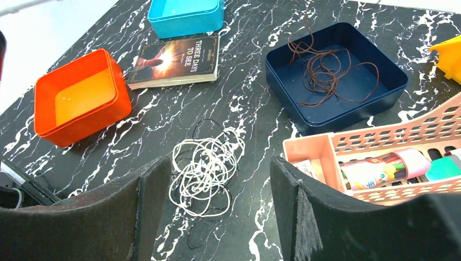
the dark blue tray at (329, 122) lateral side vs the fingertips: right
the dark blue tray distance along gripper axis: 165mm
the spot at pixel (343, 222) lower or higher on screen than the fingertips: lower
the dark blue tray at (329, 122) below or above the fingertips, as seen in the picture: above
